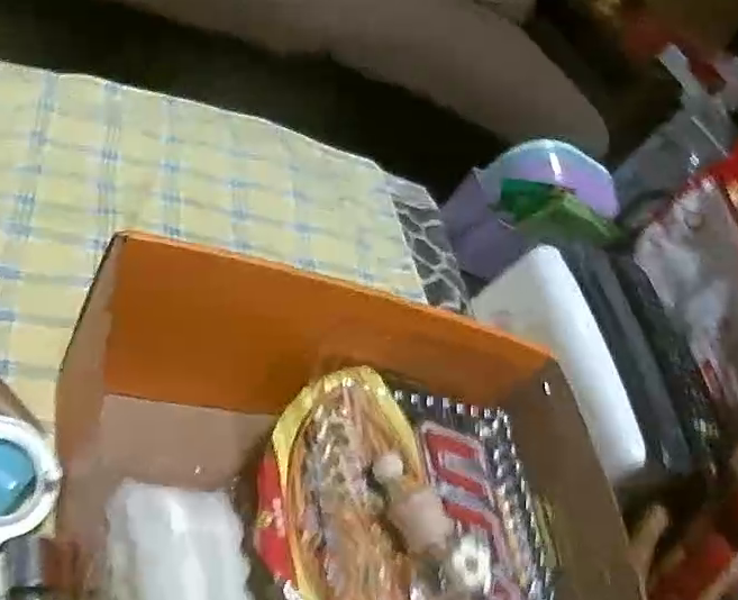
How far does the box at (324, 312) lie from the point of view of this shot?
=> 0.299 m
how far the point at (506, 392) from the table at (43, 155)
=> 0.298 m
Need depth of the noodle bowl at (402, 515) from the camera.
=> 0.268 m
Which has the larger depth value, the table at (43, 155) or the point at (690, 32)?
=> The point at (690, 32)
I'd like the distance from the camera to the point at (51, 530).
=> 0.224 m
